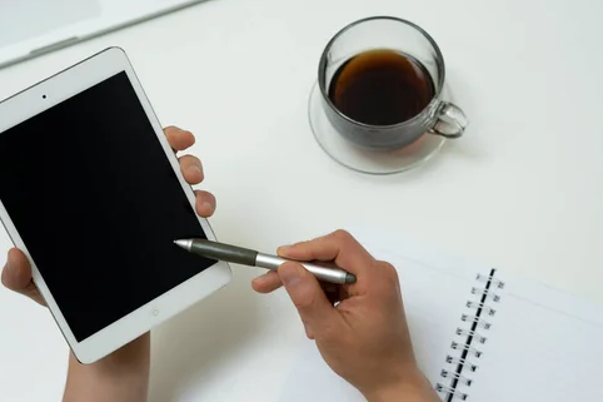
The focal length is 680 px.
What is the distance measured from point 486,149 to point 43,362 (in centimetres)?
47

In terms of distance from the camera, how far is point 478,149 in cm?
67

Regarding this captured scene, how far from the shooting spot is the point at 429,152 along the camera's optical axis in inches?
26.5

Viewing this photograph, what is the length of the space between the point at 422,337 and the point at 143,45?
1.38ft

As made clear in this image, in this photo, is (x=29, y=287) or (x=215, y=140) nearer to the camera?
(x=29, y=287)

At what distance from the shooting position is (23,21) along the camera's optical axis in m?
0.74

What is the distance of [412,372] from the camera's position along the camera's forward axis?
1.84 feet

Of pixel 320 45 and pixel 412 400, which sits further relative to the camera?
pixel 320 45

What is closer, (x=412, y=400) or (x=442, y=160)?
(x=412, y=400)

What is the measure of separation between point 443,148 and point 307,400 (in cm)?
27

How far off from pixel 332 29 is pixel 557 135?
0.83ft

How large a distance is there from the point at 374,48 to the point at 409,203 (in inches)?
6.2

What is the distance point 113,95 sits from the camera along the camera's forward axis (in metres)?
0.56

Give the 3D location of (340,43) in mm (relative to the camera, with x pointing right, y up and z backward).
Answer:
(38, 152, -659)

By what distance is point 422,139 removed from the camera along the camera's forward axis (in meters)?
0.68

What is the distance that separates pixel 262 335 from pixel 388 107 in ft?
0.80

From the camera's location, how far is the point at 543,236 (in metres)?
0.64

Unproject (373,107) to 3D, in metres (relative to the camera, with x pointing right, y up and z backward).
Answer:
(0.07, 0.09, -0.65)

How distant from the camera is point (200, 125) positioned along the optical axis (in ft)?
2.33

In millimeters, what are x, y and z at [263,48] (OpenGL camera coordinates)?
(-41, 163, -728)

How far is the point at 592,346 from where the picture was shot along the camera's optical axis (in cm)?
60
